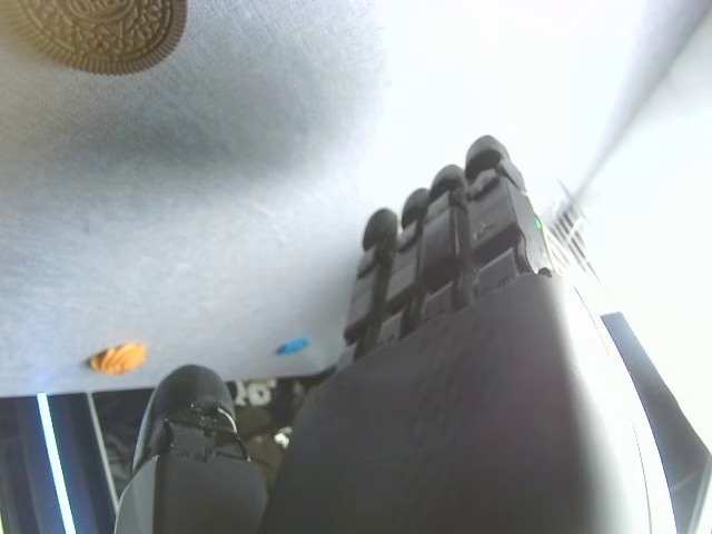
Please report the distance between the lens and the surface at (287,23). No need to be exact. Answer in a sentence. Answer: In camera coordinates, the surface at (287,23) has a depth of 14cm.
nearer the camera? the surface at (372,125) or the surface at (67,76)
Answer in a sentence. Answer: For the surface at (372,125) versus the surface at (67,76), closer to the camera is the surface at (67,76).
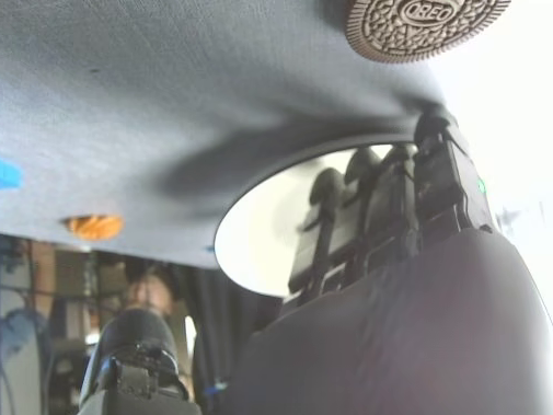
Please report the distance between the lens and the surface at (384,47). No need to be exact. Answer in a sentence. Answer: In camera coordinates, the surface at (384,47) has a depth of 11cm.
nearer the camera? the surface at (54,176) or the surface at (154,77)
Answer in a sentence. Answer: For the surface at (54,176) versus the surface at (154,77), closer to the camera is the surface at (154,77).
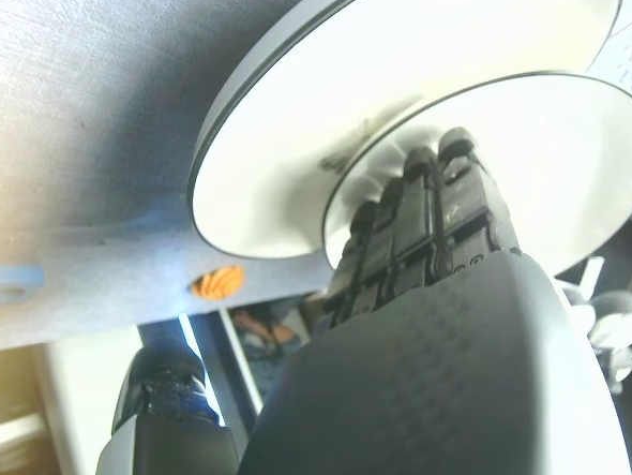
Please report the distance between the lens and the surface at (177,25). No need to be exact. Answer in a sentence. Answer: In camera coordinates, the surface at (177,25) has a depth of 10cm.
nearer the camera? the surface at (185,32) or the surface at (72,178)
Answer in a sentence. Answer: For the surface at (185,32) versus the surface at (72,178), closer to the camera is the surface at (185,32).
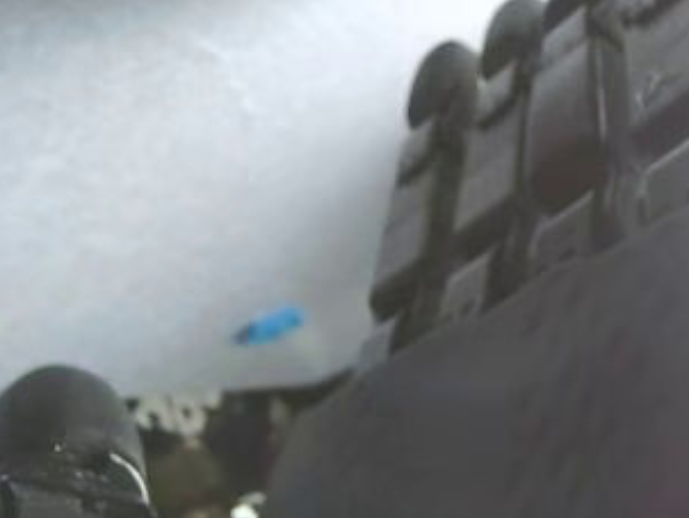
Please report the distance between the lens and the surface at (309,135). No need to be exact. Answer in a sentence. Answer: In camera coordinates, the surface at (309,135) has a depth of 31cm.
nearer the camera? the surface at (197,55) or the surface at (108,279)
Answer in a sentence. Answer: For the surface at (197,55) versus the surface at (108,279), closer to the camera is the surface at (197,55).
